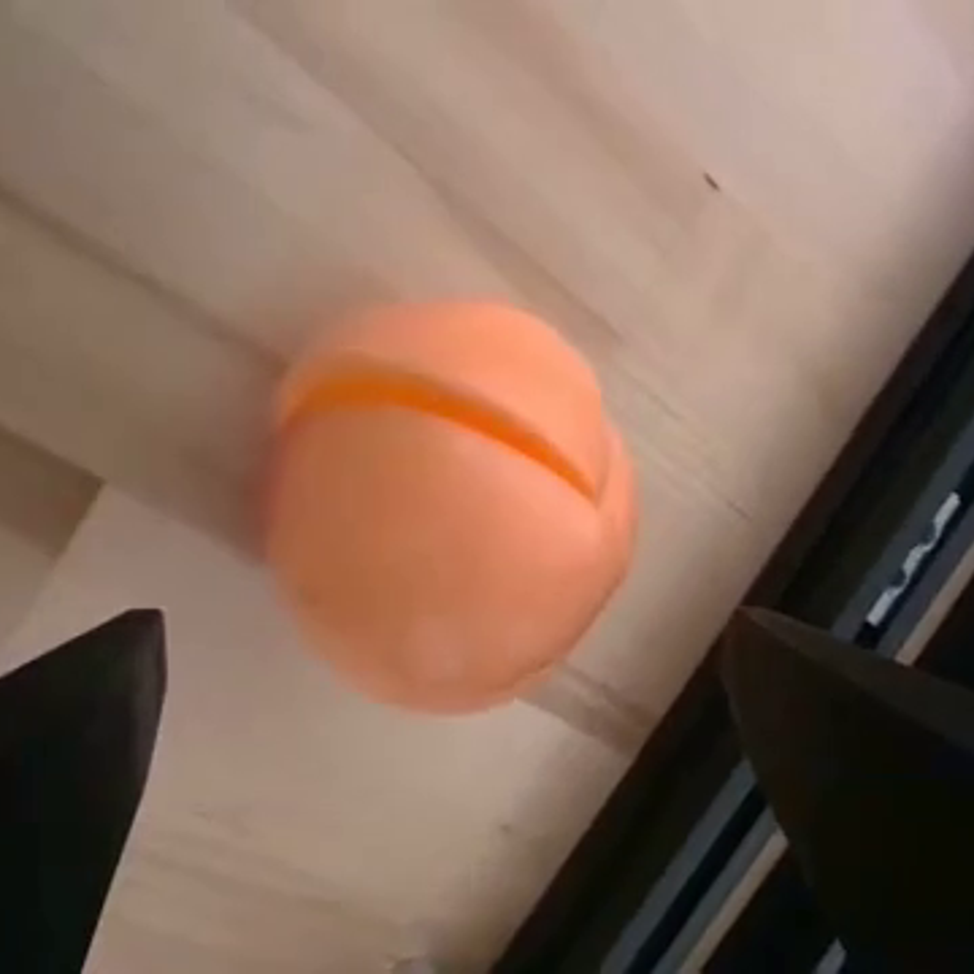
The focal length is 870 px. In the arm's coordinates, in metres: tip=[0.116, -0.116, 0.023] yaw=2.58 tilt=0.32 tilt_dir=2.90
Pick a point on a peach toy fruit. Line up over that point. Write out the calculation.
Peach toy fruit: pixel (447, 501)
Spot straight below the gripper: (459, 642)
Error right in the picture ≈ -0.005 m
Error up in the picture ≈ 0.021 m
Picture right, in the arm's axes = (cos(yaw), sin(yaw)) = (cos(2.58), sin(2.58)) = (-0.846, 0.533)
Picture up, in the arm's axes = (-sin(yaw), cos(yaw)) = (-0.533, -0.846)
Move = error right × picture right + error up × picture up = -0.005 × (-0.846, 0.533) + 0.021 × (-0.533, -0.846) = (-0.007, -0.020) m
Goal = tip + move = (0.116, -0.116) + (-0.007, -0.020) = (0.109, -0.136) m
Distance to move = √((-0.007)² + (-0.020)²) = 0.021 m
Lined up already (within 0.02 m)? 0.021 ≥ 0.02, so no
